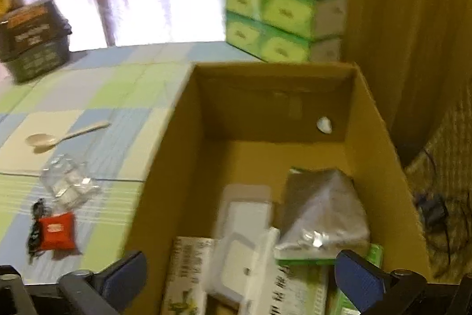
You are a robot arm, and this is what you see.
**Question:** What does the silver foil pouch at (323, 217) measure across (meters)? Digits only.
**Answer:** 0.089

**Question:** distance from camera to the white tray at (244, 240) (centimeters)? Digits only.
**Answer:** 32.0

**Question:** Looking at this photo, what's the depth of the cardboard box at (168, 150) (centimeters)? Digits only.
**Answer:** 33.1

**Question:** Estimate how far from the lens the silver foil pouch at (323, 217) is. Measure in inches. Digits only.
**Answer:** 11.9

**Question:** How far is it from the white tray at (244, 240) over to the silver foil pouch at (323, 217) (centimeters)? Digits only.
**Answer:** 7.8

